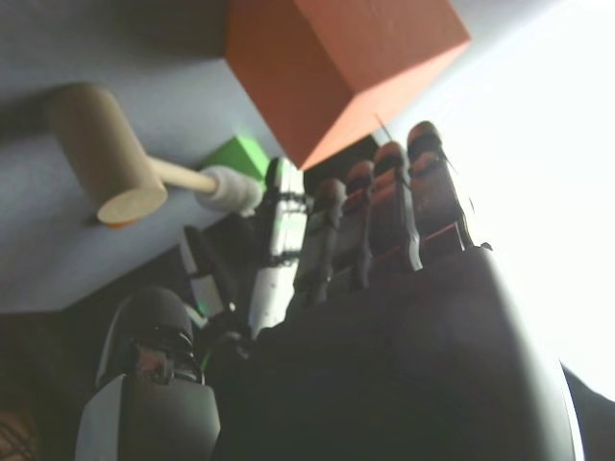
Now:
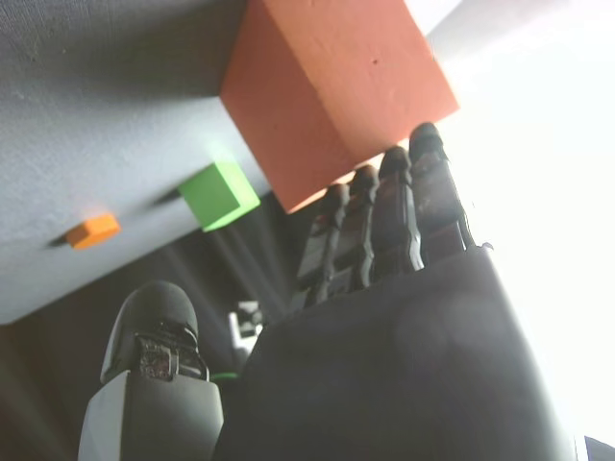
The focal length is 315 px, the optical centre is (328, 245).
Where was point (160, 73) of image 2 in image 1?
[162, 31]
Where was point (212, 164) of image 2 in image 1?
[234, 138]
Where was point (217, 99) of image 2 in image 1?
[223, 61]
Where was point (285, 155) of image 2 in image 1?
[289, 105]
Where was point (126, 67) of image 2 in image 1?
[128, 24]
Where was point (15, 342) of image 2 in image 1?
[70, 325]
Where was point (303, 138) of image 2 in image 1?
[303, 82]
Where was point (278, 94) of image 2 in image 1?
[276, 39]
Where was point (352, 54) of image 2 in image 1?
out of view
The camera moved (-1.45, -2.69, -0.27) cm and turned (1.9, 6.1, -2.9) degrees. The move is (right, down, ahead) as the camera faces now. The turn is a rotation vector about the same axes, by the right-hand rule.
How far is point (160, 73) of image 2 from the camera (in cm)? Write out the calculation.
Same point in image 1: (162, 31)
Lens distortion: small
With the camera's turn undone = (162, 31) rotated by (-1.9, -6.1, 2.9) degrees = (133, 24)
Parallax in y = 24 - 73 = -49 px
Pixels from centre = 24 - 245 = -221 px
Depth = (focal length × move down - pixels from centre × move ahead) / parallax = (315 × (-2.69) - (-221) × (-0.27)) / (-49) = (-847.35 - 59.67) / (-49) = -907.02 / (-49) = 18.5 cm
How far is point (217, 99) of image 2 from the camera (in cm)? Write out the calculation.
Same point in image 1: (223, 61)
Lens distortion: small
With the camera's turn undone = (223, 61) rotated by (-1.9, -6.1, 2.9) degrees = (196, 62)
Parallax in y = 62 - 99 = -37 px
Pixels from centre = 62 - 245 = -183 px
Depth = (focal length × move down - pixels from centre × move ahead) / parallax = (315 × (-2.69) - (-183) × (-0.27)) / (-37) = (-847.35 - 49.41) / (-37) = -896.76 / (-37) = 24.2 cm
